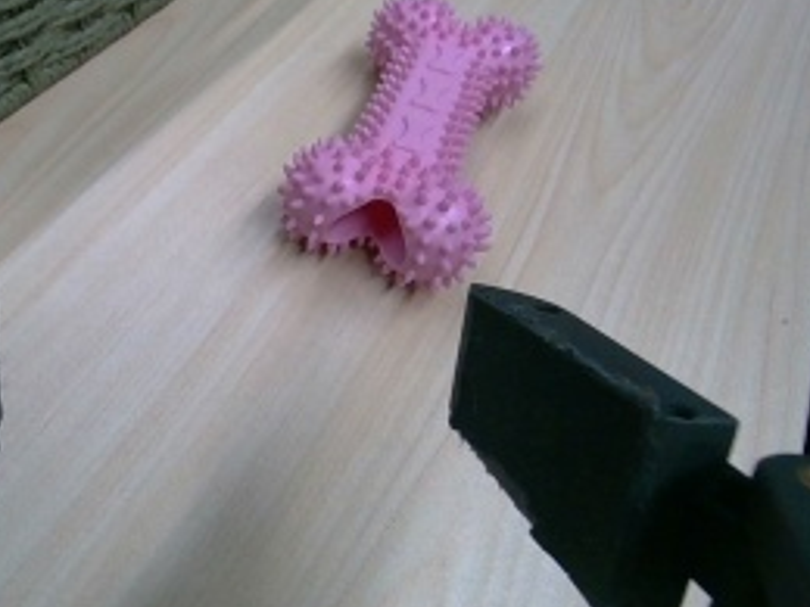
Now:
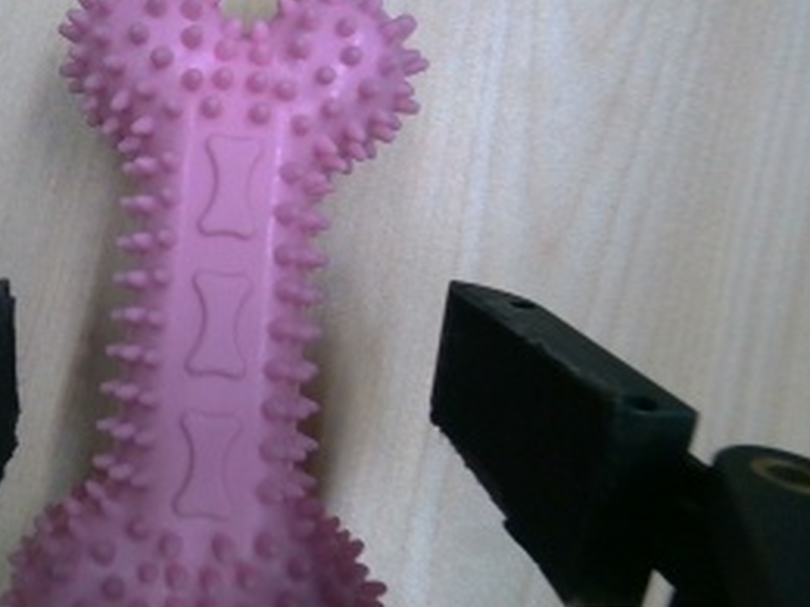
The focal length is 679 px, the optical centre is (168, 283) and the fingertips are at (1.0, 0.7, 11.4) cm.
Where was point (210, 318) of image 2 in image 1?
[408, 129]
